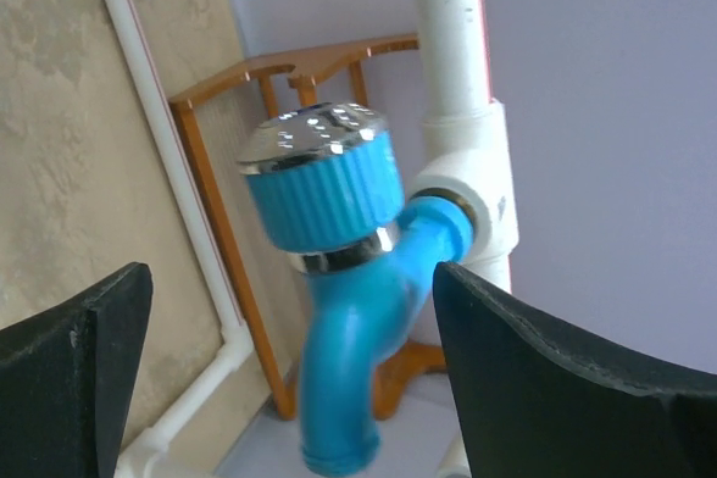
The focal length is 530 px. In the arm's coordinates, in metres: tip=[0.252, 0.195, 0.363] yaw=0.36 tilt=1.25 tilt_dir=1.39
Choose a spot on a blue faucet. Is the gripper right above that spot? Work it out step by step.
Blue faucet: at (365, 239)
Where the gripper would land: (291, 268)
Offset right in the picture ≈ -0.007 m, after correcting for the viewing angle (in raw pixels, the point is right of the landing spot)
Offset up in the picture ≈ 0.008 m
Picture right, in the arm's axes = (cos(yaw), sin(yaw)) = (cos(0.36), sin(0.36)) = (0.936, 0.352)
Picture up, in the arm's axes = (-sin(yaw), cos(yaw)) = (-0.352, 0.936)
Move = offset right · picture right + offset up · picture up = -0.007 · (0.936, 0.352) + 0.008 · (-0.352, 0.936) = (-0.009, 0.005) m
Target = tip + move = (0.252, 0.195) + (-0.009, 0.005) = (0.243, 0.200) m
Distance to move = √((-0.009)² + 0.005²) = 0.010 m
Lined up (within 0.02 m)? 0.010 < 0.02, so yes
